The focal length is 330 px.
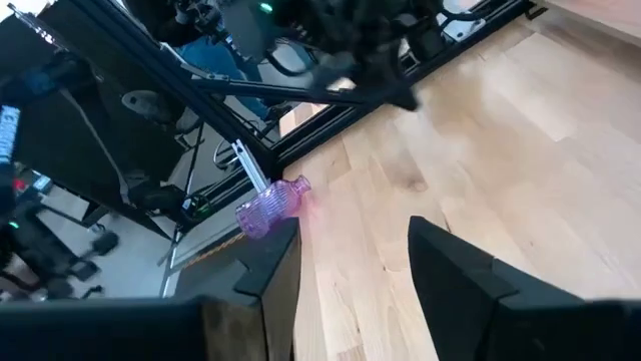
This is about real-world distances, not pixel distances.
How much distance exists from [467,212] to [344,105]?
29.5 centimetres

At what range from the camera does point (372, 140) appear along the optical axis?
0.54 m

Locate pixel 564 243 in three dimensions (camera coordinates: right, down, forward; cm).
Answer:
(22.6, 5.8, 29.5)

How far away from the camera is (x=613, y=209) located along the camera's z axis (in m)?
0.29

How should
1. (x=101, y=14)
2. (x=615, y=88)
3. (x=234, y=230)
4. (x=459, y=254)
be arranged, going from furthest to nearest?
(x=234, y=230), (x=101, y=14), (x=615, y=88), (x=459, y=254)

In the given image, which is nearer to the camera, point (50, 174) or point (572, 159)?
point (572, 159)

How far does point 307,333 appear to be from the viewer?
1.315 ft

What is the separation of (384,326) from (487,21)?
486 mm

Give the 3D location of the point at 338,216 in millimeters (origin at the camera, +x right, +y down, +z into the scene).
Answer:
(30, 54, 488)

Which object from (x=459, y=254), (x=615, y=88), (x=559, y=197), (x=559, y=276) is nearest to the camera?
(x=459, y=254)

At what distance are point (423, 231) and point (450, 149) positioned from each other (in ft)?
1.24

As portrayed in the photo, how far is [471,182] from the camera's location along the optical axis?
389 mm

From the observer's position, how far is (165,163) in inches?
123.92

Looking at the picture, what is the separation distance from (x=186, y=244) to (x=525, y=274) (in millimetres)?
2481

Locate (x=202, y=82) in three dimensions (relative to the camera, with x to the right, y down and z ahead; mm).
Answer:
(-184, -155, 515)

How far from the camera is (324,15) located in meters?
0.30

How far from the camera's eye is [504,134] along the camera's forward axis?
400 mm

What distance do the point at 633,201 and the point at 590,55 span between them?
0.684 feet

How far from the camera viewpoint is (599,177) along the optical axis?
309 mm

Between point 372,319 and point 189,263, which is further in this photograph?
point 189,263

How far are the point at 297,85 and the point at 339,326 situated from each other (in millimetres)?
382

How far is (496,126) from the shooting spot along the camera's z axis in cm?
41.4

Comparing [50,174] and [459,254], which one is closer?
[459,254]
